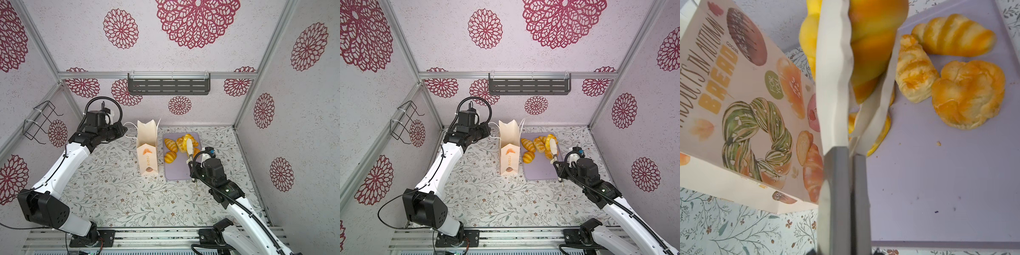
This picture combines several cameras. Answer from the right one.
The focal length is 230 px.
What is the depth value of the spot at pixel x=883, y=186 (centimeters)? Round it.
That's 33 cm.
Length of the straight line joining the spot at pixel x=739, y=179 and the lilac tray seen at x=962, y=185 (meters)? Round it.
I'd say 0.29 m.
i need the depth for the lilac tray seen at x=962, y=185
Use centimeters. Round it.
The depth is 28 cm.
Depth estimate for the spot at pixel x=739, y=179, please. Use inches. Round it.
The spot at pixel x=739, y=179 sits about 12 in away.
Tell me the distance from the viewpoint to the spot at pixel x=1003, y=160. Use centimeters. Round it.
Its depth is about 27 cm.
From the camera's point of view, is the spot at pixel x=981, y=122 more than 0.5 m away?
no
